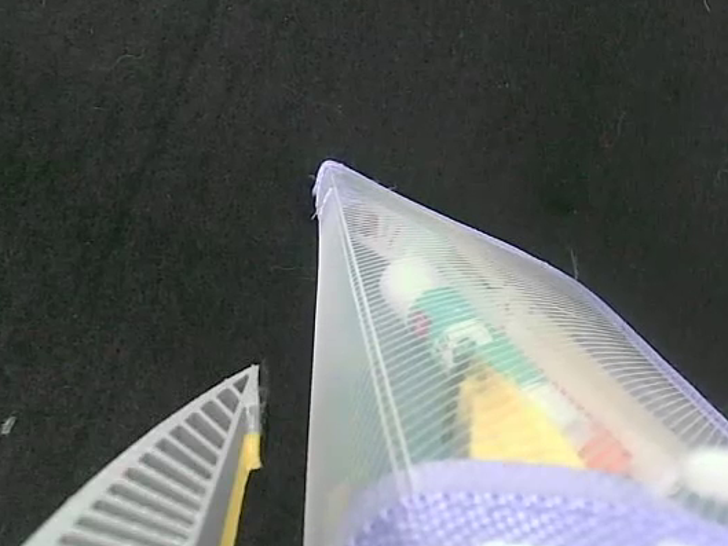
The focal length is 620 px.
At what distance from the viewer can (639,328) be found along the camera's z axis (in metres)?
0.301

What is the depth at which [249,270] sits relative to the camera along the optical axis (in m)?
0.279

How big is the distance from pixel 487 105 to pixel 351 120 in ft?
0.214

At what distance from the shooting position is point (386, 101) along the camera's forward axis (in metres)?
0.291

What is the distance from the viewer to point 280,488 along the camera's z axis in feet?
0.901

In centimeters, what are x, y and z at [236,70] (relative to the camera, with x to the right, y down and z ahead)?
(-5.8, -9.2, 28.3)

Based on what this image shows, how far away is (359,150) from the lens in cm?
28.8

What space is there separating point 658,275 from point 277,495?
0.679ft

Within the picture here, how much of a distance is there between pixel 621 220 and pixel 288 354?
17.1cm

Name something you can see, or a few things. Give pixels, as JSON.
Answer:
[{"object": "pouch wall", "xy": [376, 376]}]

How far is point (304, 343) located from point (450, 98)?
133mm

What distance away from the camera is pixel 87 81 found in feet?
0.901

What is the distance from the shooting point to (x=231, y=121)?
282 millimetres

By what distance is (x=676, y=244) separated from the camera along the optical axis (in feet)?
1.004

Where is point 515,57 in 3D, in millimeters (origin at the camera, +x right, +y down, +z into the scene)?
(72, -102, 301)
